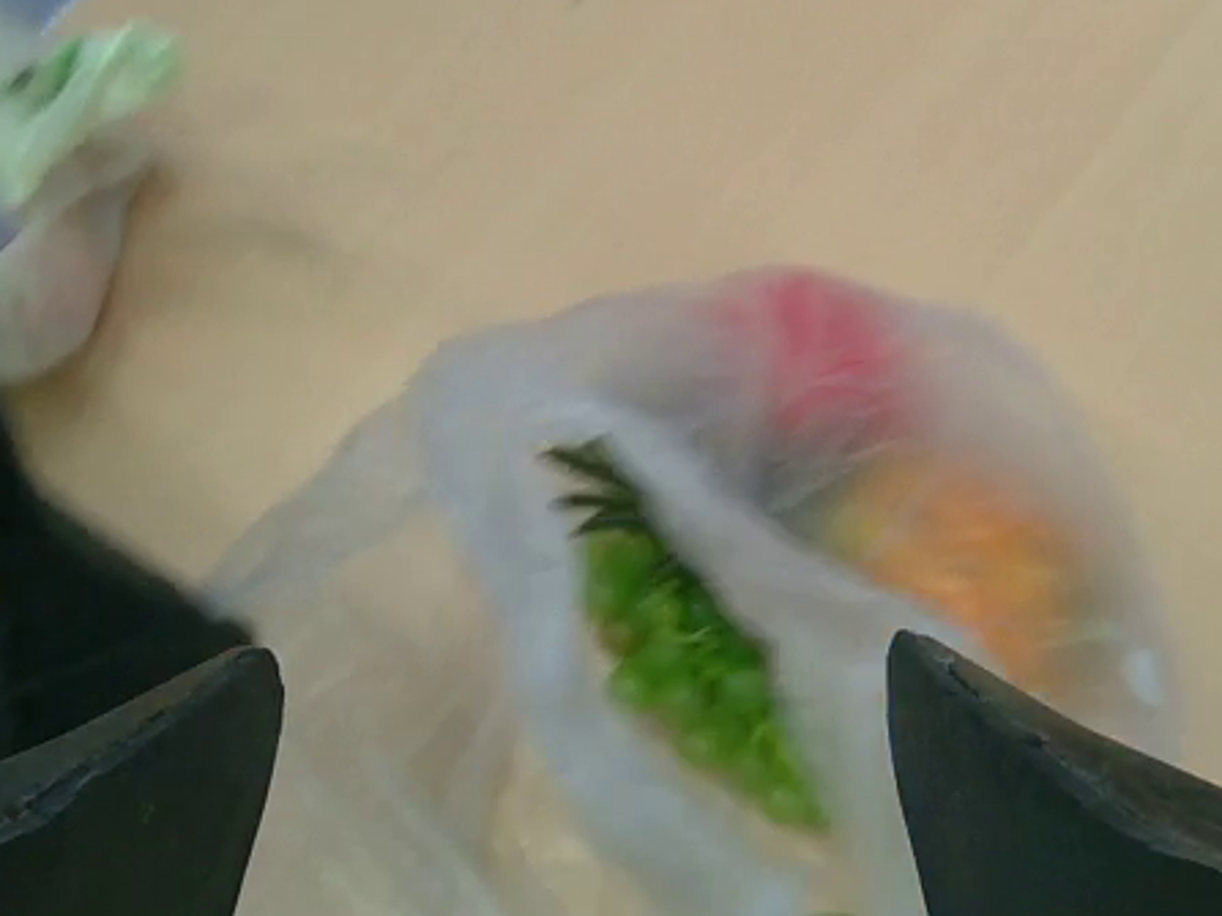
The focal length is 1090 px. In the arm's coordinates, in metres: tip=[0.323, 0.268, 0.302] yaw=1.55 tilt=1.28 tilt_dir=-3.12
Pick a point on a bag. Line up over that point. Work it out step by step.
Bag: at (586, 879)
Going straight down, the gripper lands at: (714, 864)
Error right in the image ≈ -0.048 m
Error up in the image ≈ -0.004 m
Image right, in the arm's axes = (cos(yaw), sin(yaw)) = (cos(1.55), sin(1.55)) = (0.021, 1.000)
Image up, in the arm's axes = (-sin(yaw), cos(yaw)) = (-1.000, 0.021)
Move = error right · image right + error up · image up = -0.048 · (0.021, 1.000) + (-0.004) · (-1.000, 0.021) = (0.003, -0.048) m
Goal = tip + move = (0.323, 0.268) + (0.003, -0.048) = (0.326, 0.220) m
Length of the move = √(0.003² + (-0.048)²) = 0.048 m
Already lined up (within 0.02 m)? 0.048 ≥ 0.02, so no
